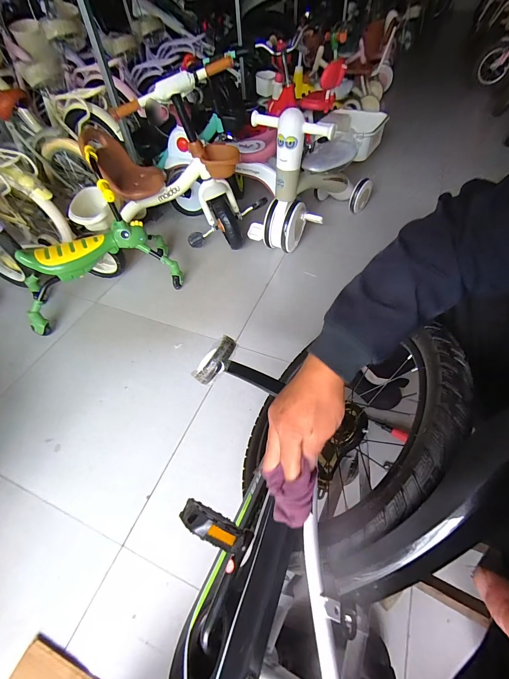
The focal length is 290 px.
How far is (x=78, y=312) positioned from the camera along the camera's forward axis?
1.053 meters

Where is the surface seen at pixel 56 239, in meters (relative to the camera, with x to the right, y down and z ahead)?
(-0.857, -0.433, 1.266)

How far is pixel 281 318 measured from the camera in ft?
3.445

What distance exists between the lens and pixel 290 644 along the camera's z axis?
1.649 ft

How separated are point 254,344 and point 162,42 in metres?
1.970

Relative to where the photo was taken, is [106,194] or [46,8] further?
[46,8]

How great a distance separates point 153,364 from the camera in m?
0.927

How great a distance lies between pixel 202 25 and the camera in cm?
194.8

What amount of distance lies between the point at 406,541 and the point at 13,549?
33.58 inches

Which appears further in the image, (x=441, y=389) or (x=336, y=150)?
(x=336, y=150)

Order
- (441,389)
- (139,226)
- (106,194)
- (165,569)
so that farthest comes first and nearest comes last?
(139,226)
(106,194)
(165,569)
(441,389)

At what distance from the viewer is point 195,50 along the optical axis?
1844mm

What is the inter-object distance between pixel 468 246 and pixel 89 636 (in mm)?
910

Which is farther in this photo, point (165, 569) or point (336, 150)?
point (336, 150)

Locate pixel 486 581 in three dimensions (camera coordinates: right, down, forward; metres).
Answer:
(0.127, 0.132, 0.157)

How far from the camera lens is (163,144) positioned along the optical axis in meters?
1.390

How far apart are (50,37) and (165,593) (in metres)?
2.195

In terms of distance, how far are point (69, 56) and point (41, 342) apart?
1.707 meters

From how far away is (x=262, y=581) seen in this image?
0.353m

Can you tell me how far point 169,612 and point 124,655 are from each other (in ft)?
0.313

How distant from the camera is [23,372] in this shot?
3.139ft

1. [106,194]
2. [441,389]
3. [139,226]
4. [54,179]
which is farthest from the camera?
[54,179]

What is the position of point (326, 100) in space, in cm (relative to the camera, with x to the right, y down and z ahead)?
(39.0, -128.5, 157.0)
